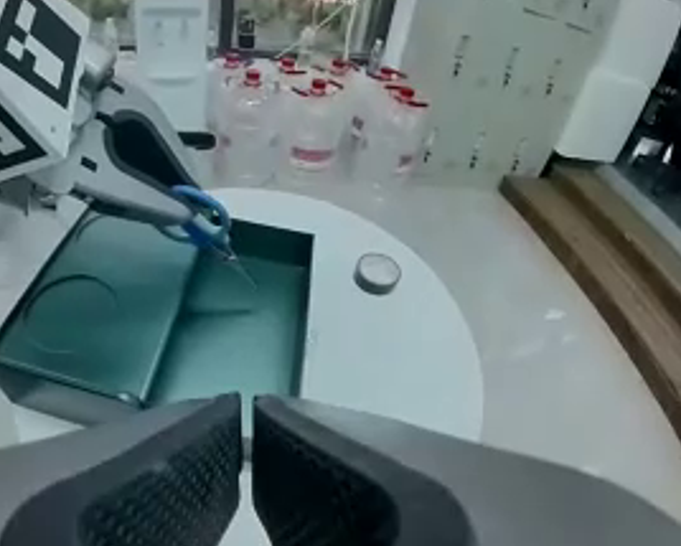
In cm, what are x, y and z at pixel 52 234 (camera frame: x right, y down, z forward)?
(-121.1, -12.2, 133.0)

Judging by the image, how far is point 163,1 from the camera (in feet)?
4.174

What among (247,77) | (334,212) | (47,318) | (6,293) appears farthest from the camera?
(247,77)

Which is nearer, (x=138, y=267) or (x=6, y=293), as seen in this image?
(x=138, y=267)

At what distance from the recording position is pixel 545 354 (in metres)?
1.606

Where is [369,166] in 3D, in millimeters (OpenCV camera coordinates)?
(160, -535, 1928)

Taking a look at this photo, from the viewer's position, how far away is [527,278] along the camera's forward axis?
190.8cm

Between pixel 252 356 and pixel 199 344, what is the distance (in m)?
0.058

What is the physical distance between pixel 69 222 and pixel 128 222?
1.368 m

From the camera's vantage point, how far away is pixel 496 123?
6.644 feet

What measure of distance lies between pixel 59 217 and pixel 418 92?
1862 mm

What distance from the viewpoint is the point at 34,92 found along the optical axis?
12.3cm

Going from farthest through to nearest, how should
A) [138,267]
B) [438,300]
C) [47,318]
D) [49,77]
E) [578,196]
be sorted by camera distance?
[578,196], [438,300], [138,267], [47,318], [49,77]

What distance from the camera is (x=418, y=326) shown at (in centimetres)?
50.3

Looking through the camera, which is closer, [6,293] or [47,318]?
[47,318]

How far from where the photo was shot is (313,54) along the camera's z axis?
208.4 cm

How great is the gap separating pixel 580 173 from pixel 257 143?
6.926 feet

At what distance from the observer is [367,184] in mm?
2002

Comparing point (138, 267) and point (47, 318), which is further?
point (138, 267)

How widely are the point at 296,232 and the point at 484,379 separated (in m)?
1.228

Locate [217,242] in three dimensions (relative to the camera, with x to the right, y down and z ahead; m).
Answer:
(-0.103, -0.024, 0.311)

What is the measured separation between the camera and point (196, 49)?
4.859ft

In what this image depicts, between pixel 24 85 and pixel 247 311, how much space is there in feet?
1.128
